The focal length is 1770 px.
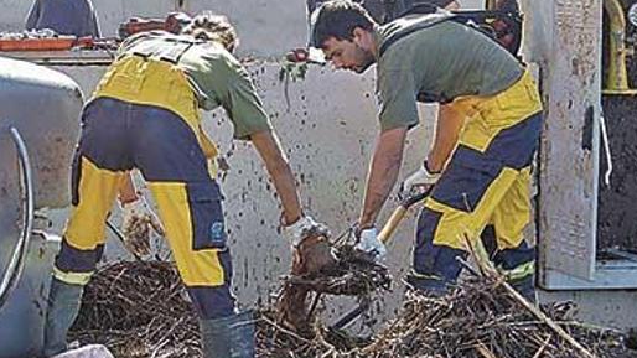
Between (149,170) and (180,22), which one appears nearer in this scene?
(149,170)

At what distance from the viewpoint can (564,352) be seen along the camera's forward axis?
5.29 m

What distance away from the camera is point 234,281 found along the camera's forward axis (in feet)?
25.0

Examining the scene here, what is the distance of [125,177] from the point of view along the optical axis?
664cm

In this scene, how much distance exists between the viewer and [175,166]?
5.76m

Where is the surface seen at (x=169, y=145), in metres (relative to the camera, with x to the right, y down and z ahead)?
(-0.49, -0.11, 5.77)

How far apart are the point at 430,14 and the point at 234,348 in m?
1.93

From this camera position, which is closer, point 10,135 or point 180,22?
point 10,135

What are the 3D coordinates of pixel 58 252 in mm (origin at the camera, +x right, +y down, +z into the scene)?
(-925, 260, 6268)

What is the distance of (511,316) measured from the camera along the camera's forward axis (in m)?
5.36

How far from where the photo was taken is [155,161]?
5779 millimetres

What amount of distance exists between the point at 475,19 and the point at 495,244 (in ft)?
3.10

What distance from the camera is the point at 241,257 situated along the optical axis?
7.65 metres

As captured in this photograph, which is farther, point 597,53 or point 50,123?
point 597,53

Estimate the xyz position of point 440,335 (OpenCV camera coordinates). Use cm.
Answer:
(37, 47, 529)

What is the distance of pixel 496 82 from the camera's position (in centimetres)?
682

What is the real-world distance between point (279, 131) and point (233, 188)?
1.04 feet

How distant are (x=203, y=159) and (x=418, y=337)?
3.29 ft

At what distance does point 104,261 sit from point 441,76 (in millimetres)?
1713

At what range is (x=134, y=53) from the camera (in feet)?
19.6

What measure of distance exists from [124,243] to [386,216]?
115cm
